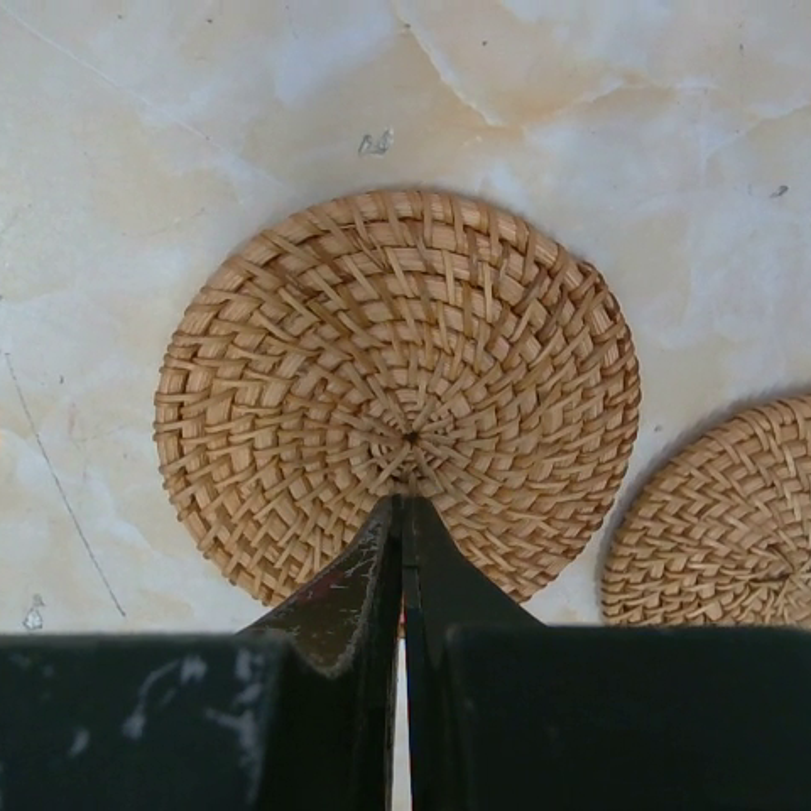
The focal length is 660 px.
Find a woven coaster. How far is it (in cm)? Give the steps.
Position in the image: (396, 342)
Opposite edges: (155, 399), (637, 392)
Size in pixels = √((637 - 155)² + (399 - 392)²) = 482 px
Physical size ≈ 10.3 cm
Depth = focal length · physical size / size in pixels = 660 · 10.3 / 482 = 14.1 cm
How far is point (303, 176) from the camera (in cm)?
12.7
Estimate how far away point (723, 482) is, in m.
0.16
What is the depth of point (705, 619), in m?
0.18
